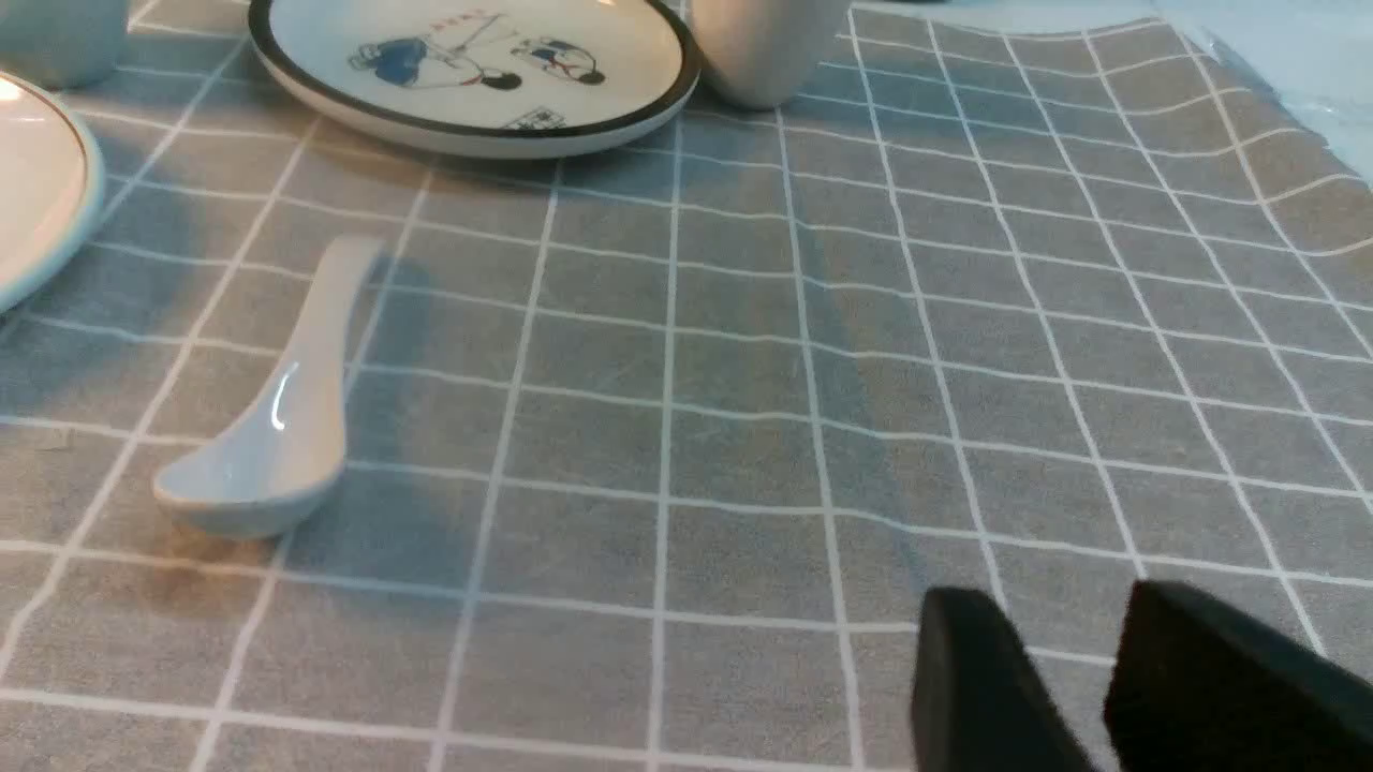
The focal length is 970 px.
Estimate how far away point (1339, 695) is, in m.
0.088
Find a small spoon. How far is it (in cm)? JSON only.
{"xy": [245, 486], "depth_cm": 23.7}
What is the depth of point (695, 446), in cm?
30.5
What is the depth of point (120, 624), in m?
0.228
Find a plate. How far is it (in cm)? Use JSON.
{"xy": [488, 78], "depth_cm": 43.7}
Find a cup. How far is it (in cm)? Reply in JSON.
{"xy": [765, 39], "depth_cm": 43.7}
